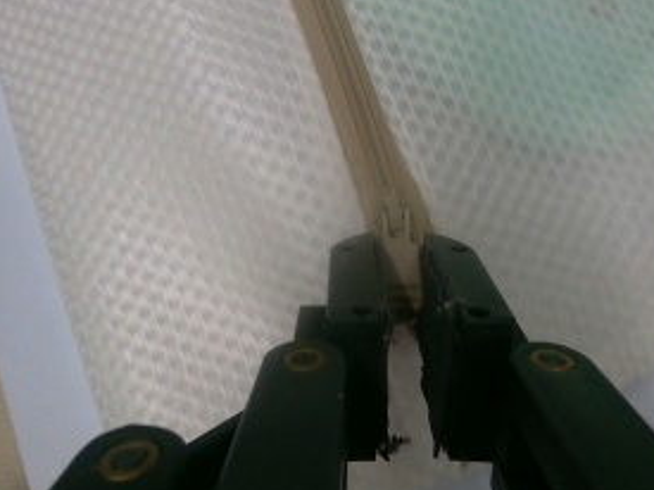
**Please tell me the depth of the small cream zipper slider near (395,222) as seen from the camera.
A: 19.6 cm
B: 2.8 cm
C: 5.4 cm
D: 10.3 cm**
D

**I'd like the distance from the camera to the spot at (58,60).
A: 10.0 cm
B: 20.7 cm
C: 14.4 cm
D: 7.0 cm**
C

**How far off is the spot at (576,217) from the small cream zipper slider near (395,222)?
A: 62.3 cm
B: 13.3 cm
C: 6.1 cm
D: 28.8 cm**
C

**Is the spot at (576,217) further back in the scene than the spot at (331,357)?
A: Yes
B: No**
A

**Would the spot at (353,203) be more than 25 cm from the camera in this shot?
A: No
B: Yes**
A

**Camera-to-spot at (241,262) range?
A: 6.7 cm
B: 3.4 cm
C: 26.5 cm
D: 13.3 cm**
D

**Say the depth of the spot at (227,132).
A: 6.9 cm
B: 27.5 cm
C: 13.8 cm
D: 54.9 cm**
C

